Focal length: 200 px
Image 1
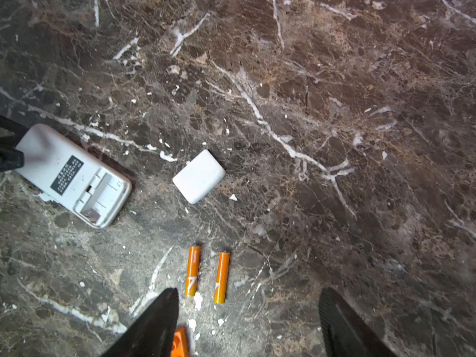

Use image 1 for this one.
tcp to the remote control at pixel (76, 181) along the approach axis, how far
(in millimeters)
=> 126
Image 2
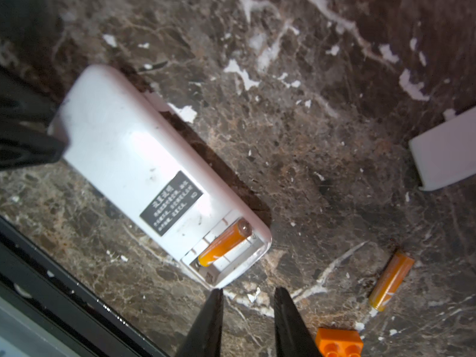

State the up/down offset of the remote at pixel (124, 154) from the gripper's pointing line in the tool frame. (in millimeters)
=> up: 53
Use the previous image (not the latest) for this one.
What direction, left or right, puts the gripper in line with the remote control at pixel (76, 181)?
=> left
